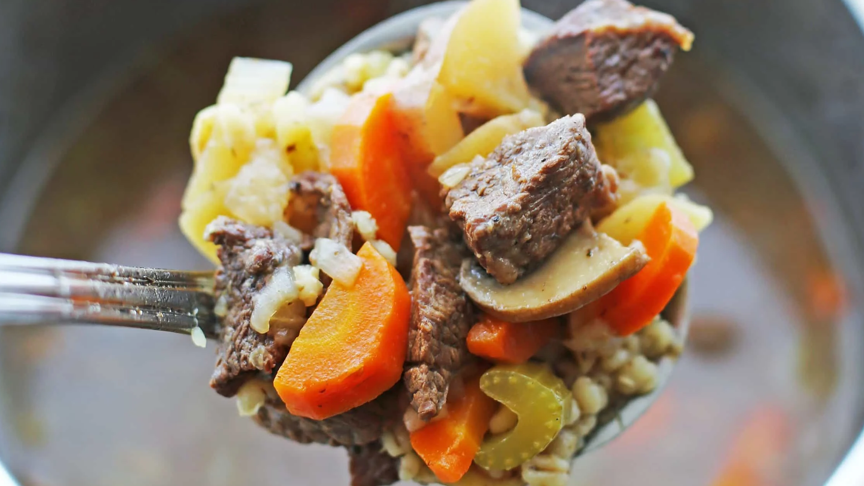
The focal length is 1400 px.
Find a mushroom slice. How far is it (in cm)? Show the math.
Location: (556, 278)
Edge pixels: (473, 301), (645, 253)
Apparent size = √((645 - 473)² + (301 - 253)²) = 179 px
True size ≈ 3.4 cm
Distance from the camera = focal length × true size / apparent size = 1400 × 3.4 / 179 = 26.6 cm
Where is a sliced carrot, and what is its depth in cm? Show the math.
Location: (348, 343)
Edge pixels: (300, 417), (396, 269)
Apparent size = √((396 - 300)² + (417 - 269)²) = 176 px
True size ≈ 3.3 cm
Distance from the camera = focal length × true size / apparent size = 1400 × 3.3 / 176 = 26.2 cm
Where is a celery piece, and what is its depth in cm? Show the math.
Location: (530, 410)
Edge pixels: (495, 473), (541, 362)
Apparent size = √((541 - 495)² + (473 - 362)²) = 120 px
True size ≈ 2.3 cm
Distance from the camera = focal length × true size / apparent size = 1400 × 2.3 / 120 = 26.8 cm
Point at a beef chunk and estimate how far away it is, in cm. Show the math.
Location: (434, 319)
Edge pixels: (427, 420), (445, 220)
Apparent size = √((445 - 427)² + (420 - 220)²) = 201 px
True size ≈ 3.8 cm
Distance from the camera = focal length × true size / apparent size = 1400 × 3.8 / 201 = 26.5 cm
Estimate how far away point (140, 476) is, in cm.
35.5
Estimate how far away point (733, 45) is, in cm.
40.2
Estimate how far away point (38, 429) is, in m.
0.36
